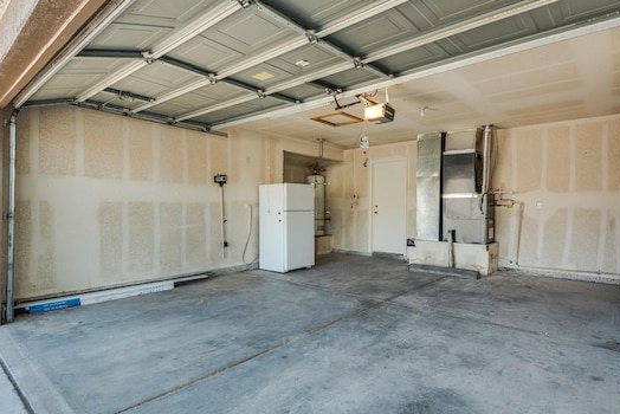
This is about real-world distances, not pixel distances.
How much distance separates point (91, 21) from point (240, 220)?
4.12m

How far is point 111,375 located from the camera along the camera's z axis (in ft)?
7.87

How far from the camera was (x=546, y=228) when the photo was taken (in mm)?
5321

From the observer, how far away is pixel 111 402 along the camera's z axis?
81.1 inches

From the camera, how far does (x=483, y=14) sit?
86.4 inches

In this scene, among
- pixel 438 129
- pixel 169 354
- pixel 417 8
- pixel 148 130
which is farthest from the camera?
pixel 438 129

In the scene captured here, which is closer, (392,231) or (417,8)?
(417,8)

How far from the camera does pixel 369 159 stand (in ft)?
25.3

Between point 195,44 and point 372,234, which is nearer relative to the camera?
point 195,44

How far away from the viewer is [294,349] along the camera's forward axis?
271cm

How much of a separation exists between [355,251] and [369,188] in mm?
1569

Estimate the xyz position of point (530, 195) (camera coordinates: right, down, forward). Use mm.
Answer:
(3823, -191, 5498)

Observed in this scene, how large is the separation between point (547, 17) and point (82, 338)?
4.50 meters

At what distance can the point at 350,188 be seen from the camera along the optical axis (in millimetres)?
8121

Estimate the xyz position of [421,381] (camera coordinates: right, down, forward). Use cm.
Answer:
(76, 117, 216)

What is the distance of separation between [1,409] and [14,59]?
2.24 metres

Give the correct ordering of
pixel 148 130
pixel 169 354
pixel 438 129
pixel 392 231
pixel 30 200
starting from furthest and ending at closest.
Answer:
pixel 392 231 > pixel 438 129 > pixel 148 130 > pixel 30 200 > pixel 169 354

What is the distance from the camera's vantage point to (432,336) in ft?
9.55

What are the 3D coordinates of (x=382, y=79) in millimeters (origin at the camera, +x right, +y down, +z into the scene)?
(735, -1258, 3280)

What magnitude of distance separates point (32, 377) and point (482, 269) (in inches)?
222

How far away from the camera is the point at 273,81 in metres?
3.54

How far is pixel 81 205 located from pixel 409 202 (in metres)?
5.70

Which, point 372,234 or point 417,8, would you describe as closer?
point 417,8
